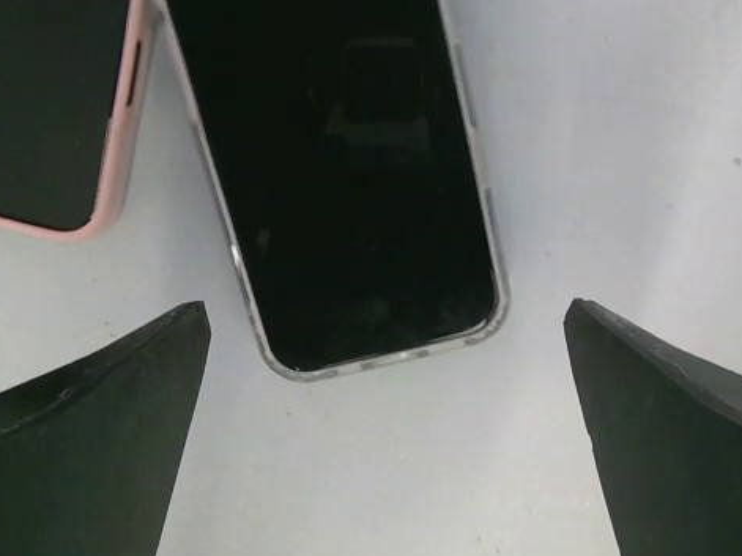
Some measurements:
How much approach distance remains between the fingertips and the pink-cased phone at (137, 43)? Still 6.7 cm.
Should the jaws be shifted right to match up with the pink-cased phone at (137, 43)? Nope
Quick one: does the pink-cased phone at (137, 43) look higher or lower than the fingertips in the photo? In the photo, the pink-cased phone at (137, 43) appears higher than the fingertips.
